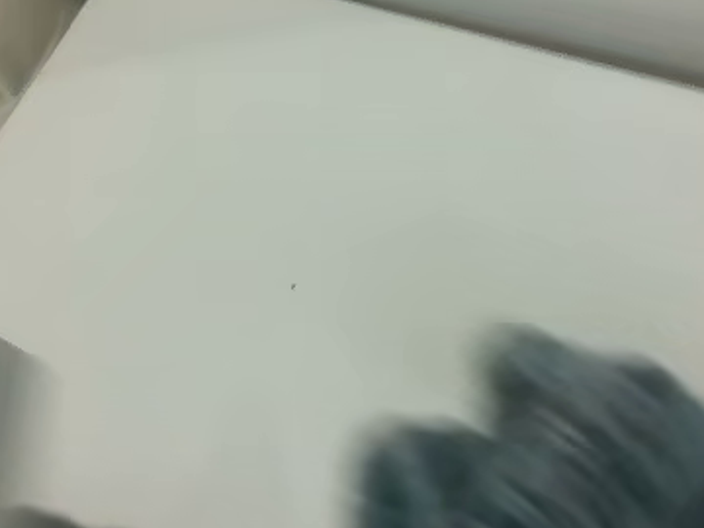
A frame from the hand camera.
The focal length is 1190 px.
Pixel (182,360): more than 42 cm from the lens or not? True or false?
true
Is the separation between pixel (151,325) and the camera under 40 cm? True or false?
false
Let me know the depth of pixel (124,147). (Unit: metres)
0.810 m
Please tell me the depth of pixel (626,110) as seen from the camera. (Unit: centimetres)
59.3 cm
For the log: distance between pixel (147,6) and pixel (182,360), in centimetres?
30.9 cm
